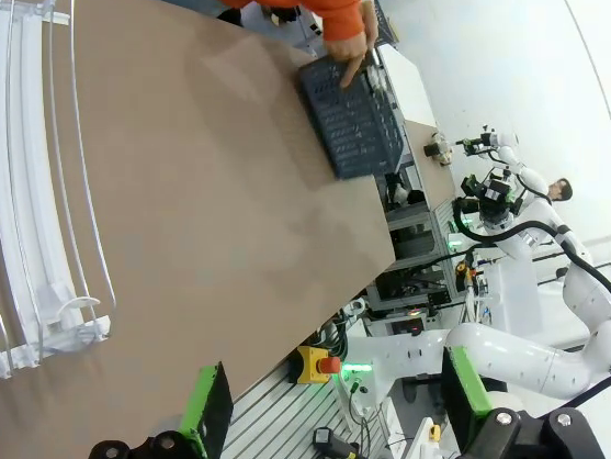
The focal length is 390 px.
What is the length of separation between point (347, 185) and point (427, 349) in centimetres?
44.3

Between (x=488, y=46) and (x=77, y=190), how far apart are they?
439.5 centimetres

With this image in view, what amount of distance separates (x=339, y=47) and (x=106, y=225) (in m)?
0.543

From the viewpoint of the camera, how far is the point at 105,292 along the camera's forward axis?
0.376 m

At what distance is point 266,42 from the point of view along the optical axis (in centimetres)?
78.4

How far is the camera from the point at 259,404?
2.355ft

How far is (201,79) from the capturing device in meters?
0.585

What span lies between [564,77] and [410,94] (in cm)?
186.9

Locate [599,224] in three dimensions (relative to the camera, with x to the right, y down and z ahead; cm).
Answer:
(310.3, -10.1, 340.3)

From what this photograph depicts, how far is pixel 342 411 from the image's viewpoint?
3.123 ft

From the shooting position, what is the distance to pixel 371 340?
3.228ft

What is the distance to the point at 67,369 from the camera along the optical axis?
0.316m

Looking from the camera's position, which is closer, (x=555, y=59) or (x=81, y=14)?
(x=81, y=14)

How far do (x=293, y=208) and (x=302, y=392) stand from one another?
1.378ft

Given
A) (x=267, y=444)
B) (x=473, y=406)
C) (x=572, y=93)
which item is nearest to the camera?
(x=473, y=406)

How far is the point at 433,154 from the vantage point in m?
3.096

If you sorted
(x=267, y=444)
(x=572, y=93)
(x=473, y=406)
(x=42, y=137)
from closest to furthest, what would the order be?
(x=473, y=406) < (x=42, y=137) < (x=267, y=444) < (x=572, y=93)

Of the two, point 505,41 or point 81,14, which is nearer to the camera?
point 81,14

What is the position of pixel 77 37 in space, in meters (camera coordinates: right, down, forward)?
(-0.282, -0.238, 0.394)

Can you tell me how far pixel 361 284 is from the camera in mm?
903

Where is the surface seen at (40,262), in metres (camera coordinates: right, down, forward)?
(-0.250, 0.027, 0.315)

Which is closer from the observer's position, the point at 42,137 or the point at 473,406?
the point at 473,406

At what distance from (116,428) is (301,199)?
1.739 ft
